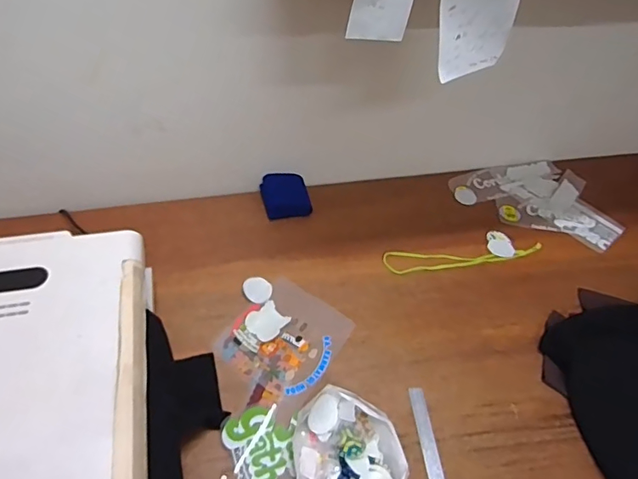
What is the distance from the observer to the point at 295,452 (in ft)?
2.591

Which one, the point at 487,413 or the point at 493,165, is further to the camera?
the point at 493,165

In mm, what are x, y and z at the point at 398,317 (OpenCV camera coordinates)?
(156, 153, 986)

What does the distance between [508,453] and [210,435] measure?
49.7 centimetres

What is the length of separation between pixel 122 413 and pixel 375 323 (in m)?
0.502

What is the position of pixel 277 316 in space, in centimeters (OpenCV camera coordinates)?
(-8.5, 14.8, 94.9)

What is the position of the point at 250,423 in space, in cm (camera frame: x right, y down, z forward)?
(-11.7, 30.1, 81.2)

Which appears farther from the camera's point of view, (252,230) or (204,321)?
(252,230)

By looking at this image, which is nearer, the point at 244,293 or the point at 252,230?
the point at 244,293

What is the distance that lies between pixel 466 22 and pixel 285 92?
0.546 metres

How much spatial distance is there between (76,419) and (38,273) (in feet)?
0.872

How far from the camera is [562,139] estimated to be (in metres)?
1.368

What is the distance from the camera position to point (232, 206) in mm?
1165

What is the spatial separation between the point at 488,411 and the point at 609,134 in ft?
3.108

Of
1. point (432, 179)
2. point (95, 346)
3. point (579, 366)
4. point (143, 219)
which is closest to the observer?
point (95, 346)

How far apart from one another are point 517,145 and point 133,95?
3.297 feet

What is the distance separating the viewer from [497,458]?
0.848 metres

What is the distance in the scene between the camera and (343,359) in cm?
91.8

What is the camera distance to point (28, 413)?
0.624m

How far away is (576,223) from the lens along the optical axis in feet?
4.034

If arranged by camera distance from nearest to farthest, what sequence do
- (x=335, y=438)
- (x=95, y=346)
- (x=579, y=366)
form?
(x=95, y=346), (x=335, y=438), (x=579, y=366)

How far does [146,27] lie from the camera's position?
912 mm

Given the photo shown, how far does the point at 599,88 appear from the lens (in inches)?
50.64
